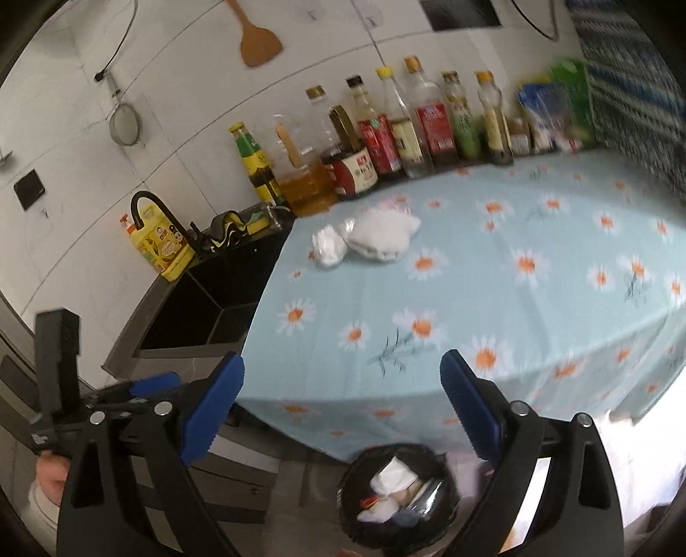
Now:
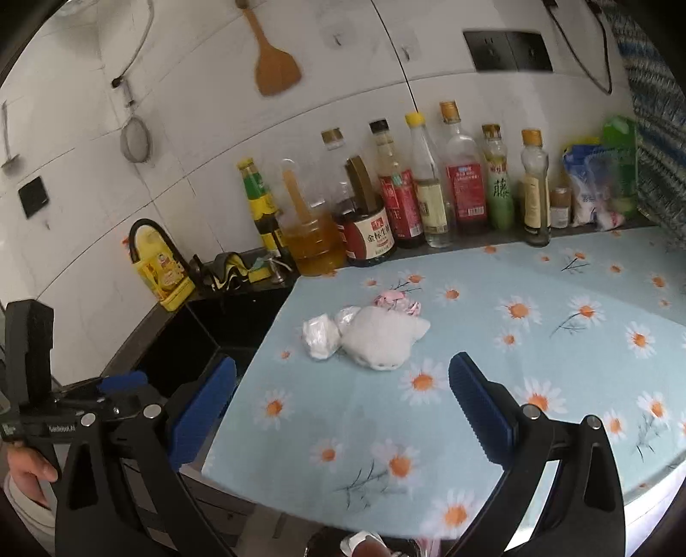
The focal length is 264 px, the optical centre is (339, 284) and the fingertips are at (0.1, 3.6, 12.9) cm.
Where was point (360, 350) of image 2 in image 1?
[367, 241]
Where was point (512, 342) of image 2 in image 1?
[493, 227]
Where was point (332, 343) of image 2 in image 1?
[339, 249]
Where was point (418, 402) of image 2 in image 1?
[424, 277]
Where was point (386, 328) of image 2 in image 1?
[386, 220]
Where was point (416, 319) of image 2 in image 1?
[409, 216]
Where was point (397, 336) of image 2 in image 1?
[396, 227]
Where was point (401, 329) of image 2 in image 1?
[399, 222]
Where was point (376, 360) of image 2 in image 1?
[382, 248]
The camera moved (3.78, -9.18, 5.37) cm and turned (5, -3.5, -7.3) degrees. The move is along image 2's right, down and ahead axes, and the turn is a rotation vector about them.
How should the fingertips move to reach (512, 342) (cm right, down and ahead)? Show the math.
Match in image 1: (493, 227)
Lens distortion: too large to triangulate
Depth ≈ 25.8 cm
Right of the camera ≈ 20.5 cm
Down from the camera ≈ 6.9 cm
From the fingertips = (right, down, depth) - fingertips = (20.5, 6.9, 25.8) - (0.1, 3.6, 12.9) = (20.4, 3.3, 12.9) cm
Would the fingertips close on that exact spot? no
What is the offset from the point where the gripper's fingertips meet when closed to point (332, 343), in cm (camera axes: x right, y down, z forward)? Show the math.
Match in image 1: (339, 249)
Lens distortion: small
With the camera's turn undone = (339, 249) rotated by (-5, 3.5, 7.3) degrees = (358, 273)
Shift in y = 273 - 343 = -70 px
Pixels from centre = 273 - 284 = -11 px
Depth = (focal length × move down - pixels from centre × move ahead) / shift = (264 × (-9.18) - (-11) × 5.37) / (-70) = (-2423.52 - (-59.07)) / (-70) = -2364.45 / (-70) = 33.8 cm
Right of the camera ≈ -1.0 cm
Down from the camera ≈ 7.7 cm
From the fingertips = (right, down, depth) - fingertips = (-1.0, 7.7, 33.8) - (0.1, 3.6, 12.9) = (-1.1, 4.1, 20.9) cm
Would the fingertips close on that exact spot? no
